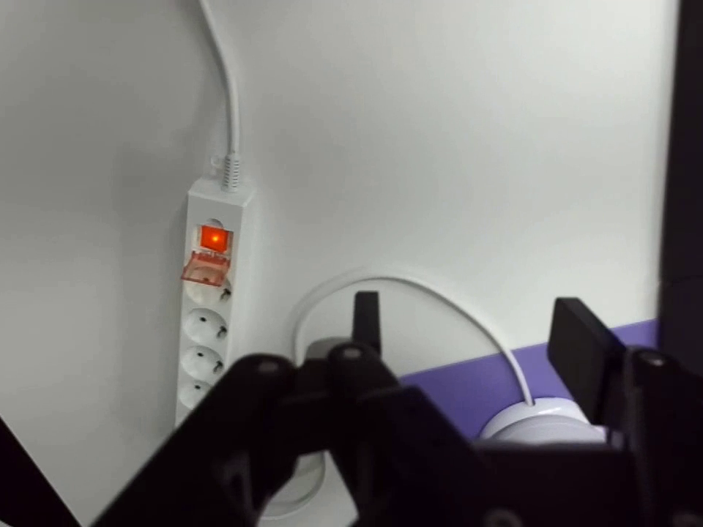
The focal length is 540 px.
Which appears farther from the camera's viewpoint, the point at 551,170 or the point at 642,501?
the point at 551,170

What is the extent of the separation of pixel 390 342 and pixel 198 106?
277 mm

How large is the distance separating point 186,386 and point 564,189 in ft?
1.31

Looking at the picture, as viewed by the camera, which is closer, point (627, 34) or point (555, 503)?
point (555, 503)

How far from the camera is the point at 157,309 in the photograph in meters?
0.53

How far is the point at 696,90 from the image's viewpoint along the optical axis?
0.40 meters

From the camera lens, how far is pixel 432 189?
45.4cm

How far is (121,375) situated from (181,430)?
52.2 centimetres

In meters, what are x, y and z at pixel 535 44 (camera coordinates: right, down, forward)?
(0.137, -0.164, 0.397)

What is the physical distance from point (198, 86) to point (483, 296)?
306 mm

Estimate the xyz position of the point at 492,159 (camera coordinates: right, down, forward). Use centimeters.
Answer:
(11.6, -8.5, 43.9)

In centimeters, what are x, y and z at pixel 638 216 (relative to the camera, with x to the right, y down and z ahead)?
(24.6, -4.1, 45.2)

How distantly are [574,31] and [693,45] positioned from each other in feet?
0.29

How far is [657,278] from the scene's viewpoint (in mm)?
480

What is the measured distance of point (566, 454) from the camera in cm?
9.3

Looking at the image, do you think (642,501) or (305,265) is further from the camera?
(305,265)

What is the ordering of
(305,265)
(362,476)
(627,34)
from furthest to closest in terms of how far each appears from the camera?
1. (305,265)
2. (627,34)
3. (362,476)

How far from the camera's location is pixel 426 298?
0.50 meters

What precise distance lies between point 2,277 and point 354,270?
1.091ft

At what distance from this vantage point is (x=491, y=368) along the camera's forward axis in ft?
1.76

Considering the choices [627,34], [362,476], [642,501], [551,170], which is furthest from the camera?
[551,170]

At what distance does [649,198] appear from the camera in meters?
0.44

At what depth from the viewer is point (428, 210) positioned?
0.46 metres
